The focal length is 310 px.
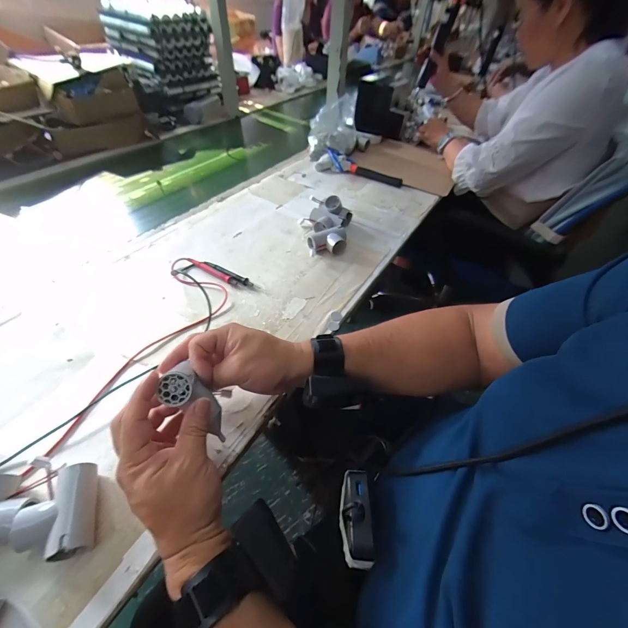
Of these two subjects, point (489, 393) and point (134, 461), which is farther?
point (489, 393)

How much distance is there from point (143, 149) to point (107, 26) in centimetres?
65.8

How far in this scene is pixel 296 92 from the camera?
4.867 feet

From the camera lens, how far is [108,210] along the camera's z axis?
0.686 m

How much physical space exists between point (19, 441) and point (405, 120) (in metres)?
1.240

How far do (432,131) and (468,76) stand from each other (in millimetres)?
918

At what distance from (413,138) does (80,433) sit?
1.175 meters

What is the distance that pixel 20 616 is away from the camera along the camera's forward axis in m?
0.256

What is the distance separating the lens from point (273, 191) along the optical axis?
0.776 m

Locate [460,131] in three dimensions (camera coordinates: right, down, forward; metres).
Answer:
(0.588, -0.730, 1.226)

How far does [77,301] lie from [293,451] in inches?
30.36

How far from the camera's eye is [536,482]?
0.651 feet

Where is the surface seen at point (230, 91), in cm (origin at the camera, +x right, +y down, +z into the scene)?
(-32.0, -85.7, 117.9)

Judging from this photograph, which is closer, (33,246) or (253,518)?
(253,518)

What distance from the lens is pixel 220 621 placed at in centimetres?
22.4

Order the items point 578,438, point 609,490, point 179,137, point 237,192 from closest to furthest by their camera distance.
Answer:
point 609,490 < point 578,438 < point 237,192 < point 179,137

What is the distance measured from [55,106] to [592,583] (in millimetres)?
1288

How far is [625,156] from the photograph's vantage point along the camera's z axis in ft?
2.228

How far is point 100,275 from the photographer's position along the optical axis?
53.0cm

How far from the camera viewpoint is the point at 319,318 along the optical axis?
19.25 inches

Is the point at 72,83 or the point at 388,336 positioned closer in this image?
the point at 388,336

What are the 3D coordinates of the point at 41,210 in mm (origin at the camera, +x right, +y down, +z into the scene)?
(-614, -232, 689)

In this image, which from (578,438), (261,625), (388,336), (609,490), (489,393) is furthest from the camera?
(388,336)
